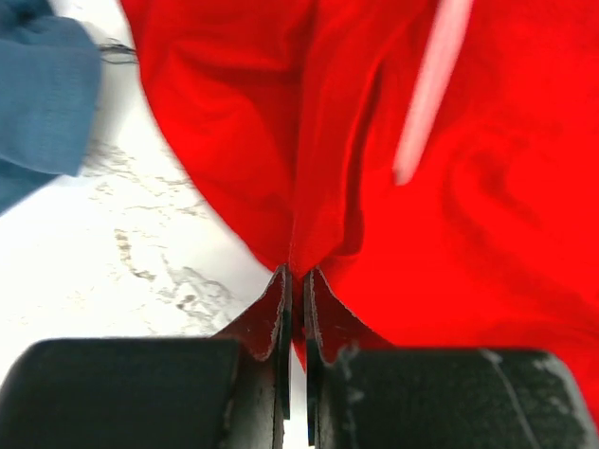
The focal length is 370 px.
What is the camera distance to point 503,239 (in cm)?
17.1

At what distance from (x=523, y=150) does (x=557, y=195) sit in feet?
0.085

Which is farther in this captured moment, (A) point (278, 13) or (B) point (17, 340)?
(B) point (17, 340)

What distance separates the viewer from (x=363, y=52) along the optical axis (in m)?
0.165

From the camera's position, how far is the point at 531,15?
0.152 metres

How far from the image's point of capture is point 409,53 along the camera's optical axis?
0.166m

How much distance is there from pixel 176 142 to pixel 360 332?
0.159 metres

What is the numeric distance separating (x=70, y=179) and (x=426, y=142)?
0.206 metres

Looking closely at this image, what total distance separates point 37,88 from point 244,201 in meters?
0.106

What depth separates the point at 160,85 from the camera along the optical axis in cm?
19.2

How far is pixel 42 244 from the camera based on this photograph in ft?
0.764

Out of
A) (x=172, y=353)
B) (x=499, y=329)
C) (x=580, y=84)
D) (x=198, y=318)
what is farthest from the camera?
(x=198, y=318)

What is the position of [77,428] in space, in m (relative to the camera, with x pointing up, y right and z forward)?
(-0.017, -0.018, 0.030)

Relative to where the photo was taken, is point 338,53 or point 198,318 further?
point 198,318

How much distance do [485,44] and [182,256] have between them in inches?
7.44

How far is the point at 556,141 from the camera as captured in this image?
160 mm

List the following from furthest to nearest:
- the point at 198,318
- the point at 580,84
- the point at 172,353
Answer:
1. the point at 198,318
2. the point at 580,84
3. the point at 172,353

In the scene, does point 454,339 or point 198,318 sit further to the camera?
point 198,318

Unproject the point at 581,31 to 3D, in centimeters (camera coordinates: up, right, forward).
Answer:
(8.1, 11.8, 15.3)

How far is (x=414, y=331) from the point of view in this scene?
18.6cm

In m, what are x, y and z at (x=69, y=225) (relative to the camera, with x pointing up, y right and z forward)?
(-0.001, -0.142, 0.229)

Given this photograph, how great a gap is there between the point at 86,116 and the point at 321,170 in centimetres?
11.7

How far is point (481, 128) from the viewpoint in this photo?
0.165 meters
